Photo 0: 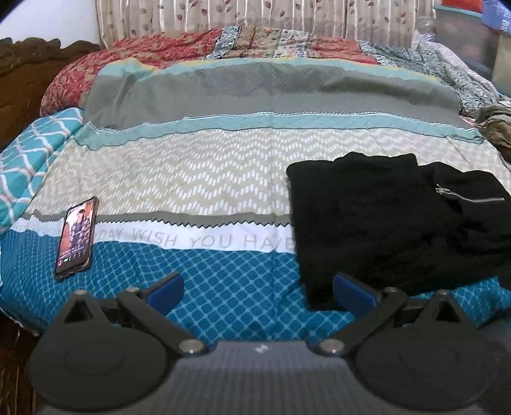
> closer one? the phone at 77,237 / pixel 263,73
phone at 77,237
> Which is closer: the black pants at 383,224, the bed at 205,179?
black pants
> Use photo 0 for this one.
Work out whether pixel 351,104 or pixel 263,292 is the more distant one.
pixel 351,104
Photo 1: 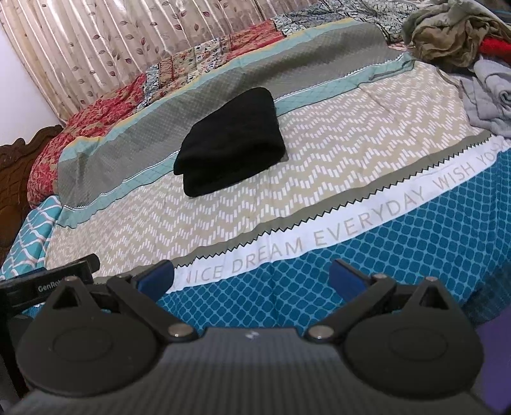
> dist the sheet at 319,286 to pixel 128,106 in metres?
1.159
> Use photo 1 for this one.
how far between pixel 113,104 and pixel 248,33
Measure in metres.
0.780
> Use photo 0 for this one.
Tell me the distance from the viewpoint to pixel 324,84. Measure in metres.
0.622
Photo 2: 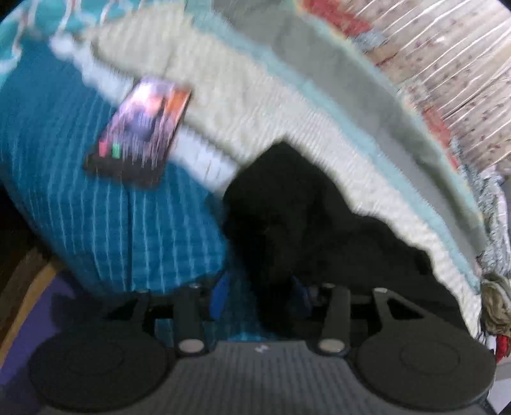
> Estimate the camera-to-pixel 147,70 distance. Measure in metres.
0.258
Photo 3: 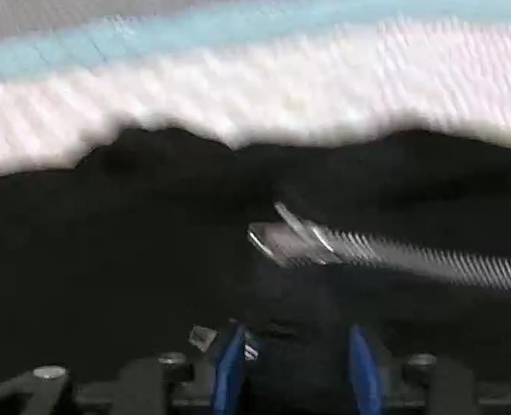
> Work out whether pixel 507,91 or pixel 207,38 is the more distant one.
pixel 207,38
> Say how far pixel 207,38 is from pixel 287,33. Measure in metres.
0.083
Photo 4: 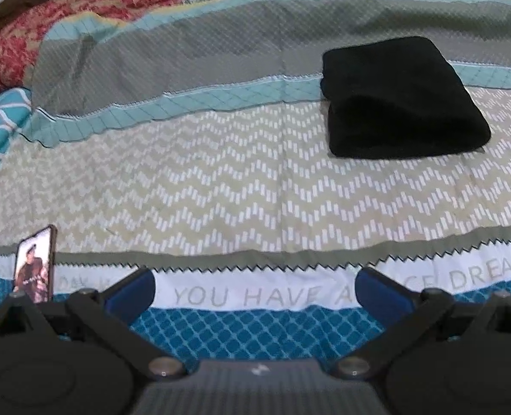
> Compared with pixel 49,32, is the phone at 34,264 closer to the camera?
Yes
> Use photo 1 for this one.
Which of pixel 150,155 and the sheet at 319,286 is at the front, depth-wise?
sheet at 319,286
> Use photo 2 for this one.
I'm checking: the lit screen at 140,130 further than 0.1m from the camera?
Yes
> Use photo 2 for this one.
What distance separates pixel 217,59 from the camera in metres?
0.348
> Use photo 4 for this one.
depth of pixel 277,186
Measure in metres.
0.363
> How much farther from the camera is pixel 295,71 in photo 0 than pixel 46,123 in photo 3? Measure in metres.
0.149
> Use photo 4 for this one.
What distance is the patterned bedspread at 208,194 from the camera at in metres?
0.377
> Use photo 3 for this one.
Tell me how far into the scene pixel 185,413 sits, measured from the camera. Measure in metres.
0.088
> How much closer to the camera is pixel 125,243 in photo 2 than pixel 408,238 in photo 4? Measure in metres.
0.107
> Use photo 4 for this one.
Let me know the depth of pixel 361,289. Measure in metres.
0.134
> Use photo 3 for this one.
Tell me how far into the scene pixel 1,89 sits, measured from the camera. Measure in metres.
0.565
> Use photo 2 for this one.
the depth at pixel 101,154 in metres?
0.183
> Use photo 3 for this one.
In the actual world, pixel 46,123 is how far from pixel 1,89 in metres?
0.145
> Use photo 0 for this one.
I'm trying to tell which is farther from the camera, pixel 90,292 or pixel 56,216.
pixel 56,216
